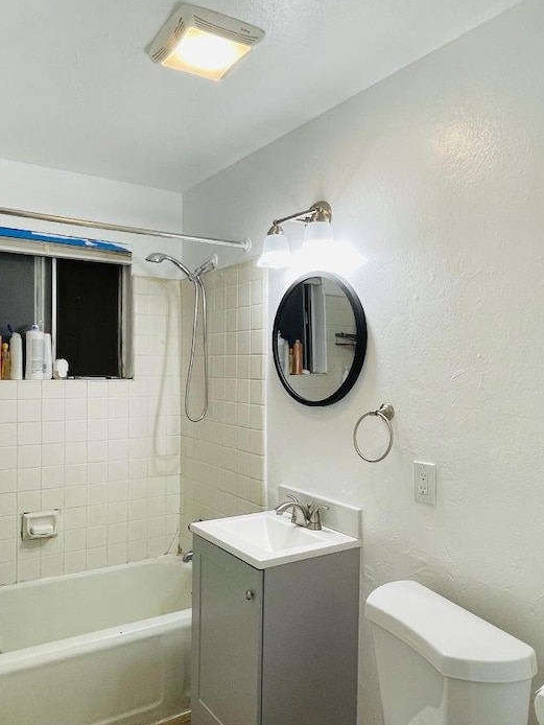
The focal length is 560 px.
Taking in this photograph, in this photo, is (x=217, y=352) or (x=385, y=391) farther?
(x=217, y=352)

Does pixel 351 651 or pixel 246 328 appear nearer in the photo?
pixel 351 651

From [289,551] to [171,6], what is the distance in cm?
167

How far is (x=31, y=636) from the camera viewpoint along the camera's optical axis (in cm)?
263

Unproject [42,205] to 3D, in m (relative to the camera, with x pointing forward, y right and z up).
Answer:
(2.81, -1.16, 0.79)

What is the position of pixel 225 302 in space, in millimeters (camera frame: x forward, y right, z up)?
(2817, -237, 300)

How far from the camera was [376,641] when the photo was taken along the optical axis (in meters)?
1.56

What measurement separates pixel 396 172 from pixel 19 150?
1.77 m

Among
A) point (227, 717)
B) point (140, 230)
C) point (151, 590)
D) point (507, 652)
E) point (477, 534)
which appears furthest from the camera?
point (151, 590)

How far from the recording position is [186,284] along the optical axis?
323 cm

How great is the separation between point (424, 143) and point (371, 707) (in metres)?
1.91

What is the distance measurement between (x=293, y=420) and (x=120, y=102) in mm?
1410

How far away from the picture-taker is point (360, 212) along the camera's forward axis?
2047 millimetres

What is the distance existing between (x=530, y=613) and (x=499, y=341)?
731 mm

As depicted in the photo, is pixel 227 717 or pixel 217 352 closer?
pixel 227 717

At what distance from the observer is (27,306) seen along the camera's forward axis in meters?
2.88

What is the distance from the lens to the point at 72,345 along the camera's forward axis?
3010 mm

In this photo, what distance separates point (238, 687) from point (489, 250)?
161cm

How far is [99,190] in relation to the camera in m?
2.99

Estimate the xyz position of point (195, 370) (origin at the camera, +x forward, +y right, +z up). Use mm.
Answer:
(3066, -419, -44)

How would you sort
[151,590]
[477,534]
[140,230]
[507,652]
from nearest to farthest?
[507,652], [477,534], [140,230], [151,590]

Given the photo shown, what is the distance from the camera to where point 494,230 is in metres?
1.61

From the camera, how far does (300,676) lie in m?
1.85
